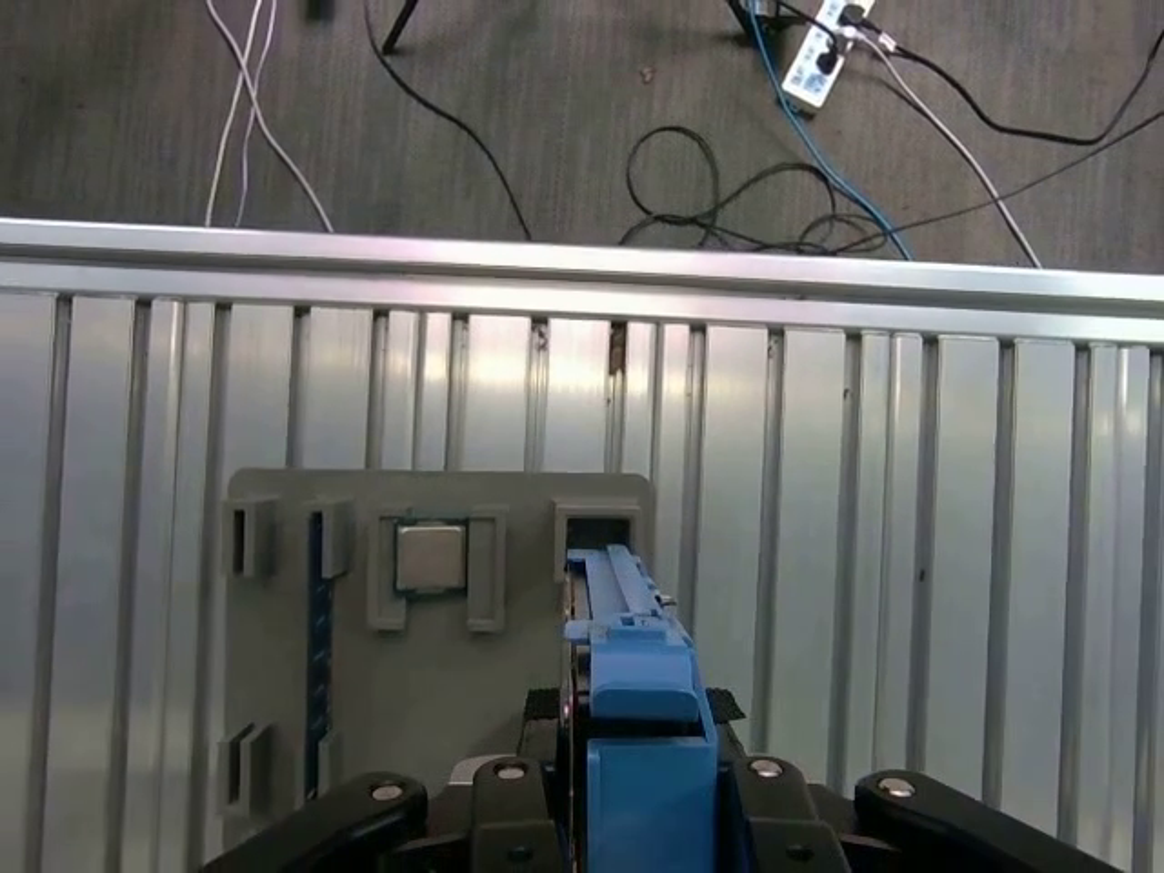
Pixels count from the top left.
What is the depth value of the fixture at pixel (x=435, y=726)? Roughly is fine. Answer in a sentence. The fixture at pixel (x=435, y=726) is at a depth of 35 centimeters.
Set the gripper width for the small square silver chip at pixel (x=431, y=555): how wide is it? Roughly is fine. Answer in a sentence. Edge to edge, the small square silver chip at pixel (x=431, y=555) spans 3 centimeters.
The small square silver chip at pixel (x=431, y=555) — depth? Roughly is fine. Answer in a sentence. Relative to the camera, the small square silver chip at pixel (x=431, y=555) sits at a depth of 34 centimeters.
